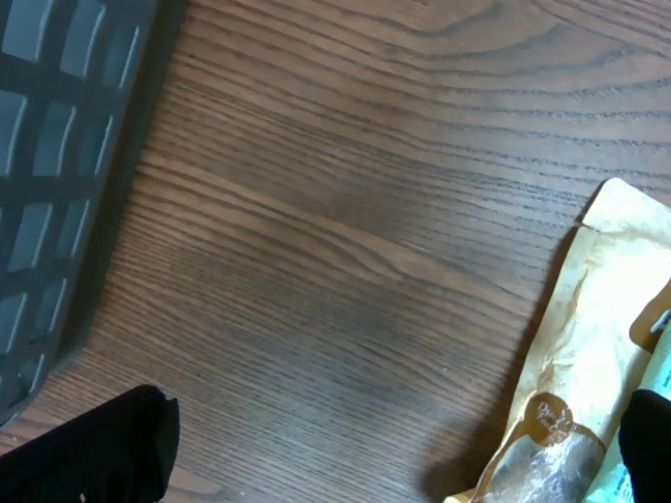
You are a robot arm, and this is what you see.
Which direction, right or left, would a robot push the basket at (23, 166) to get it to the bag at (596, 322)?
Right
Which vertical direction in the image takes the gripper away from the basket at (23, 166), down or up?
Down
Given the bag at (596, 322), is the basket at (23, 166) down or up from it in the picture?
Up
